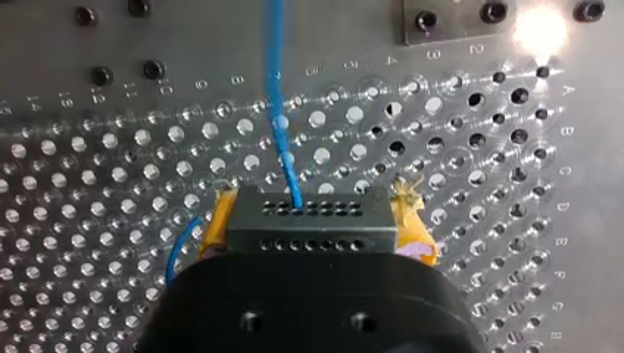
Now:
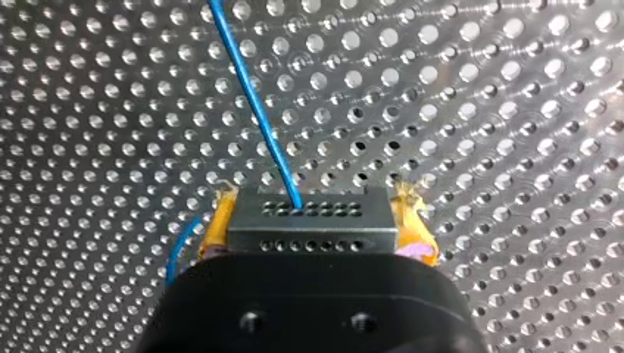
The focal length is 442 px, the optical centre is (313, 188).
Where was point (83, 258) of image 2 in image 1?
out of view
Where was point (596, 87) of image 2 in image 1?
out of view
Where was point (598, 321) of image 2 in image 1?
out of view
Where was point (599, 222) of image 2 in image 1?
out of view
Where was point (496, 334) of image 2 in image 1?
out of view
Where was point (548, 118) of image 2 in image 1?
out of view
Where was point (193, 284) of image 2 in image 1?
on the gripper
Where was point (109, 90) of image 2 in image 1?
out of view
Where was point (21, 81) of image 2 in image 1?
out of view
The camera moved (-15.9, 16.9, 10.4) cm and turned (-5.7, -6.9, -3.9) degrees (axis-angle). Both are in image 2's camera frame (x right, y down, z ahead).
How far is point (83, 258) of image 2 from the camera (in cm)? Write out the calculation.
In image 1: out of view, so can't triangulate
Estimated depth ≈ 36.0 cm
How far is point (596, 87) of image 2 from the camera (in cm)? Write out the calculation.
In image 1: out of view, so can't triangulate
Estimated depth ≈ 21.8 cm
